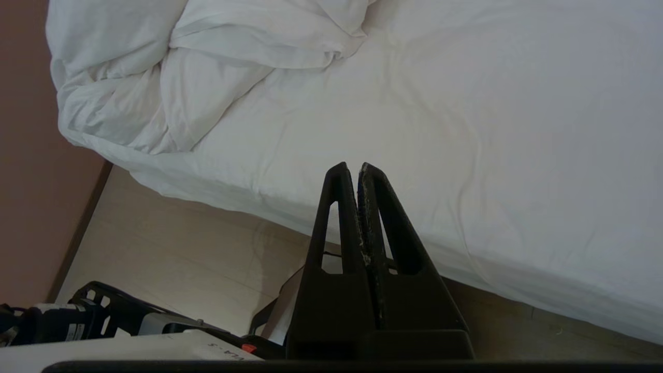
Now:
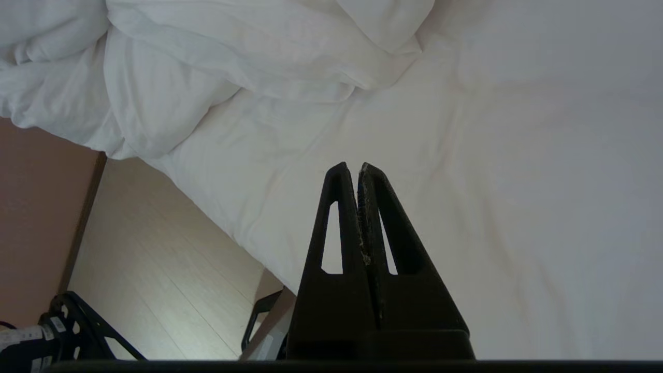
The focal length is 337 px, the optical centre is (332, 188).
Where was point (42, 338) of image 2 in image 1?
[76, 309]
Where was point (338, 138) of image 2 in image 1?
[325, 90]
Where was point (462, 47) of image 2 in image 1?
[388, 28]
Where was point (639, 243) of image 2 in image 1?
[487, 82]
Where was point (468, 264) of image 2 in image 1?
[412, 125]
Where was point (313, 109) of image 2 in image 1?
[307, 80]
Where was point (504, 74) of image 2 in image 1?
[411, 34]
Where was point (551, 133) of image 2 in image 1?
[438, 51]
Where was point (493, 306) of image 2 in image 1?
[430, 139]
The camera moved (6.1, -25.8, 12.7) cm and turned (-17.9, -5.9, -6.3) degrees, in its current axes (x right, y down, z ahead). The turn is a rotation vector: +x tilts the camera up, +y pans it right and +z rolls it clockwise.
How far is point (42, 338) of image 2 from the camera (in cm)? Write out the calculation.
In image 1: (76, 309)
Lens distortion: small
With the camera's turn undone = (76, 309) rotated by (17.9, 5.9, 6.3) degrees = (132, 171)
Disparity in y = 171 − 338 = -167 px
Pixels from centre = 171 − 188 = -17 px
Depth = (focal length × move down − pixels from centre × move ahead) ÷ disparity = (337 × (-25.8) − (-17) × 12.7) ÷ (-167) = (-8694.6 − (-215.9)) ÷ (-167) = -8478.7 ÷ (-167) = 50.8 cm
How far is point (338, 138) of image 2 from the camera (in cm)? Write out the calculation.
In image 1: (325, 90)
Lens distortion: small
With the camera's turn undone = (325, 90) rotated by (17.9, 5.9, 6.3) degrees = (381, -39)
Disparity in y = -39 − 138 = -177 px
Pixels from centre = -39 − 188 = -227 px
Depth = (focal length × move down − pixels from centre × move ahead) ÷ disparity = (337 × (-25.8) − (-227) × 12.7) ÷ (-177) = (-8694.6 − (-2882.9)) ÷ (-177) = -5811.7 ÷ (-177) = 32.8 cm
